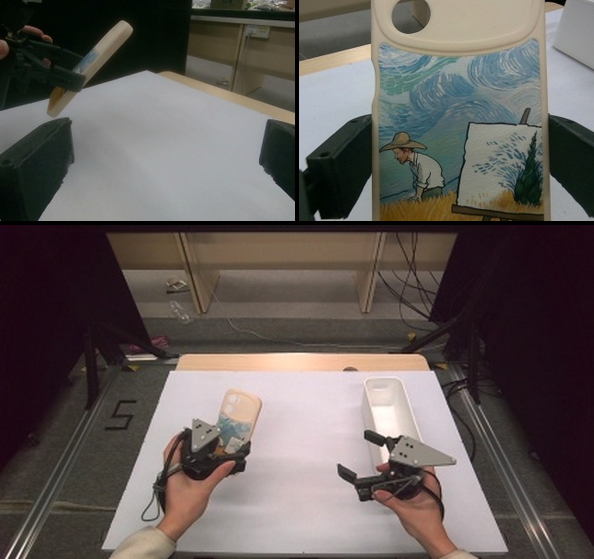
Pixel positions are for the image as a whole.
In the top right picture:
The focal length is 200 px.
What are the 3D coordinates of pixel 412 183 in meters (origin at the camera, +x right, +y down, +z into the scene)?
(-0.014, 0.029, 0.078)

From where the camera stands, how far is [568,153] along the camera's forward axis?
0.252 ft

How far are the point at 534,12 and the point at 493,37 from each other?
0.066 feet

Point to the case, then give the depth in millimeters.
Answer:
(459,92), 79 millimeters

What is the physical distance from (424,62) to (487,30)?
2.8 centimetres

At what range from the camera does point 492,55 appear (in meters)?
0.080

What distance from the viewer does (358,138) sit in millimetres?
72

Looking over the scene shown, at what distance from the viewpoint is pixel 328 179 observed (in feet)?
0.199

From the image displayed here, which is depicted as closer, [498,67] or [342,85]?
[498,67]

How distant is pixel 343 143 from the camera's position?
0.066m

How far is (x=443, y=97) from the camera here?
0.079 m

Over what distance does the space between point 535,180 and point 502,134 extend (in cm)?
2.3

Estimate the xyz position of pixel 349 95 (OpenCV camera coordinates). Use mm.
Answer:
(-153, -24, 311)

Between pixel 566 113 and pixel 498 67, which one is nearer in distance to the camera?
pixel 498 67

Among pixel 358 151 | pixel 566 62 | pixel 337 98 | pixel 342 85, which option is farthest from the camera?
pixel 566 62

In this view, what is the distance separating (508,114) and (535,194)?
34 mm

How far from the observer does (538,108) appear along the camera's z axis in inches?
3.20

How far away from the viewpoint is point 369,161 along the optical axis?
0.264 ft
